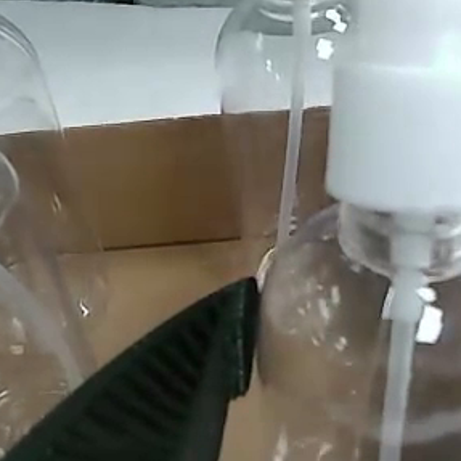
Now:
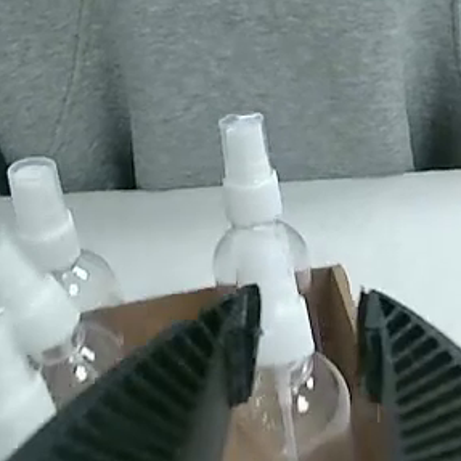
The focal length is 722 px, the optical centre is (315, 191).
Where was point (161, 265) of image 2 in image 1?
[153, 100]
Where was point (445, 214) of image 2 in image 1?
out of view
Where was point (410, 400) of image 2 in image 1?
on the gripper
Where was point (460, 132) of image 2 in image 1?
out of view
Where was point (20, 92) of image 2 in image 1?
out of view
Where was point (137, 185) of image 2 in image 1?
out of view
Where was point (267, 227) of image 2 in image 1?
out of view
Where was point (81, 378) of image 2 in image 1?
out of view
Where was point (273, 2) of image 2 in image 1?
out of view
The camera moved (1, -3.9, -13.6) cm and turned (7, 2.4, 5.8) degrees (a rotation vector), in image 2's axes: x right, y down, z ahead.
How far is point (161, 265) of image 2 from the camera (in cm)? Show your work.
Same point in image 1: (153, 100)
Lens distortion: small
Without the rotation = (153, 100) rotated by (-7, -2.4, -5.8) degrees = (118, 206)
Shift in y = 206 - 265 = -59 px
Pixels from centre = 206 - 191 = 15 px
Depth = (focal length × move down - pixels from centre × move ahead) / shift = (722 × (-3.9) - 15 × (-13.6)) / (-59) = (-2815.8 - (-204)) / (-59) = -2611.8 / (-59) = 44.3 cm
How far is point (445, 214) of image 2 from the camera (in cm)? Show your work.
Same point in image 1: out of view, so can't triangulate
Depth by eye ≈ 45.2 cm
